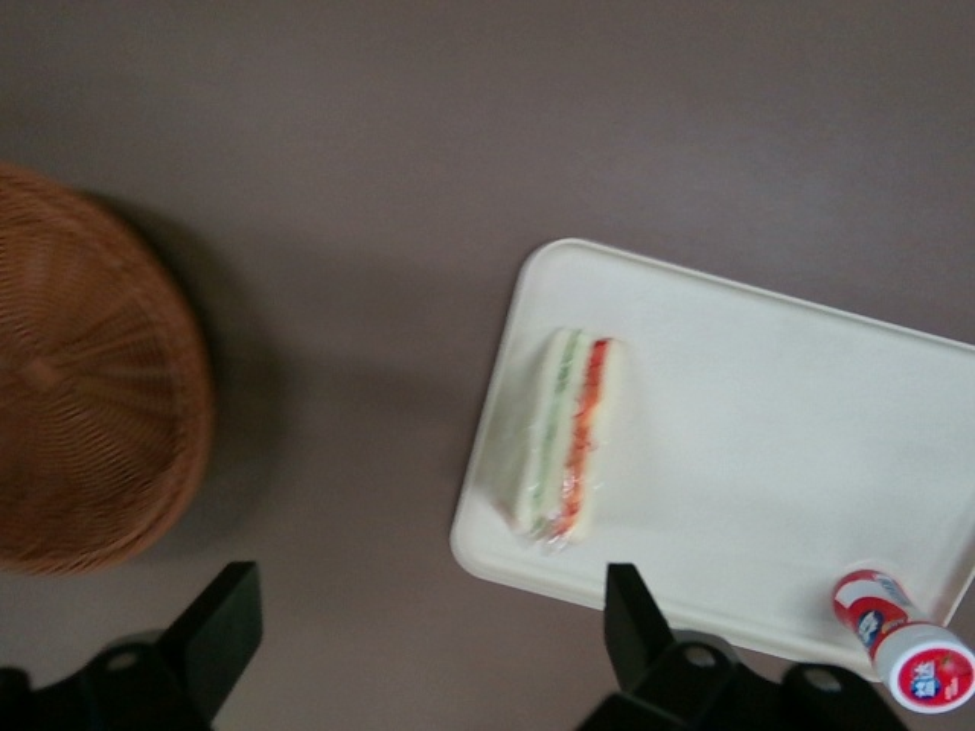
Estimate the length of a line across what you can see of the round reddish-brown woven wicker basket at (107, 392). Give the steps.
True size ≈ 25.2 cm
Opposite edges: (106, 212), (106, 564)
Apparent size = 564 - 212 = 352 px
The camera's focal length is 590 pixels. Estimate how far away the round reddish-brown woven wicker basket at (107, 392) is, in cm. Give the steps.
Depth = focal length * true size / apparent size = 590 * 25.2 / 352 = 42.2 cm
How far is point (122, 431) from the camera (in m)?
0.451
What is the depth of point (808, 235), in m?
0.391
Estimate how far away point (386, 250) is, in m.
0.416
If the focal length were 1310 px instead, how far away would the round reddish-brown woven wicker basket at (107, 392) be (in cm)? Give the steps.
Depth = focal length * true size / apparent size = 1310 * 25.2 / 352 = 93.8 cm
